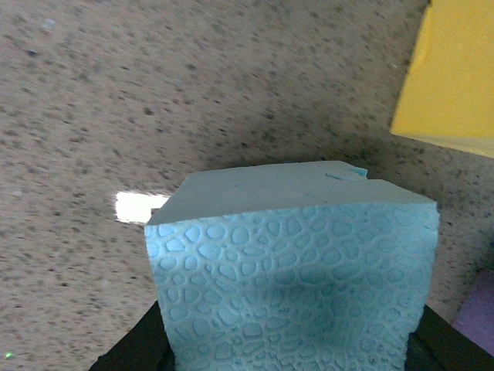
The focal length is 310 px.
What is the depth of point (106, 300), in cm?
13.5
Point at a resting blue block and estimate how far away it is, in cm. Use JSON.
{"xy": [289, 266], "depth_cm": 6.1}
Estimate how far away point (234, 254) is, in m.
0.06
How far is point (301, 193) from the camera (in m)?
0.07
